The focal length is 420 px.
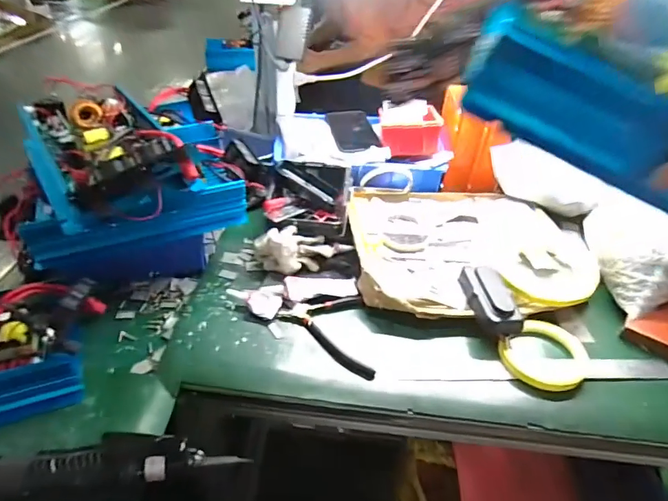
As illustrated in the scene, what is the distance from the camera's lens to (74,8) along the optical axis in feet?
6.527

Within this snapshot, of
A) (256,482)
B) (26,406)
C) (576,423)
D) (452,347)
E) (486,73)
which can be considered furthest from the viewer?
(256,482)

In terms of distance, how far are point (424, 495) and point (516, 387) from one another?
59.5cm

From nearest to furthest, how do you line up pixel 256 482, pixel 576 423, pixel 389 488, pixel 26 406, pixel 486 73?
pixel 486 73, pixel 26 406, pixel 576 423, pixel 256 482, pixel 389 488

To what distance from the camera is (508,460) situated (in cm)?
102.3

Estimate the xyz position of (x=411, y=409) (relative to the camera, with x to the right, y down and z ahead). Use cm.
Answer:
(8.3, 17.3, 46.9)

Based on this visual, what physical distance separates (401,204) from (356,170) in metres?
0.097

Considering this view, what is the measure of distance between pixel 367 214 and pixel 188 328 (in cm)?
31.9

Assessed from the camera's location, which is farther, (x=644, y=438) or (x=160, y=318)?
(x=160, y=318)

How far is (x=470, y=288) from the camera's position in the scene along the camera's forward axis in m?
0.565

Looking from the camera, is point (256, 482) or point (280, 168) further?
point (256, 482)

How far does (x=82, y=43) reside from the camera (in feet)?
6.769

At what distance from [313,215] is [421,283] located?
0.190 meters

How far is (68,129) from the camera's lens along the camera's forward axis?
1.778 ft

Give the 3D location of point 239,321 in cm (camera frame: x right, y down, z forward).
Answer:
(-12.1, 9.0, 53.3)

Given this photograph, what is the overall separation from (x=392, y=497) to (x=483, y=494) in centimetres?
21.4

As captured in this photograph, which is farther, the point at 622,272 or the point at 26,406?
the point at 622,272

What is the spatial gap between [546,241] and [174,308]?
538 millimetres

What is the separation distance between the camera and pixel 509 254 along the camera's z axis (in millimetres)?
635

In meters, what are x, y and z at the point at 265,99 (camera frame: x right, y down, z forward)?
(-0.132, -0.287, 0.796)

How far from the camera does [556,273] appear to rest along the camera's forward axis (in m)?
0.601

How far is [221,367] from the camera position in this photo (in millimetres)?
478

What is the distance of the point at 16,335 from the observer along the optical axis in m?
0.430
